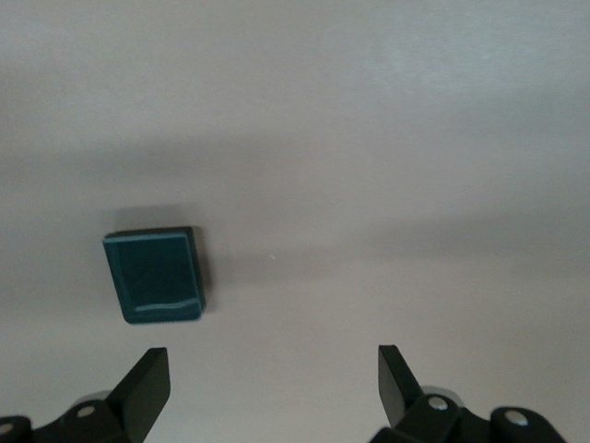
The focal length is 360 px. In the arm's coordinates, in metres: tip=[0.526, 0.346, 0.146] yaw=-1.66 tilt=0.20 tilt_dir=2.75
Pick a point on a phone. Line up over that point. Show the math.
Phone: at (154, 276)
Going straight down, the gripper lands at: (292, 242)
Gap right in the picture ≈ -0.113 m
Gap up in the picture ≈ -0.024 m
Picture right, in the arm's axes = (cos(yaw), sin(yaw)) = (cos(-1.66), sin(-1.66)) = (-0.089, -0.996)
Picture up, in the arm's axes = (-sin(yaw), cos(yaw)) = (0.996, -0.089)
Move = gap right * picture right + gap up * picture up = -0.113 * (-0.089, -0.996) + (-0.024) * (0.996, -0.089) = (-0.014, 0.115) m
Target = tip + move = (0.526, 0.346) + (-0.014, 0.115) = (0.512, 0.461) m
Length of the move = sqrt((-0.014)^2 + 0.115^2) = 0.116 m
Lined up already (within 0.02 m)? 0.116 >= 0.02, so no
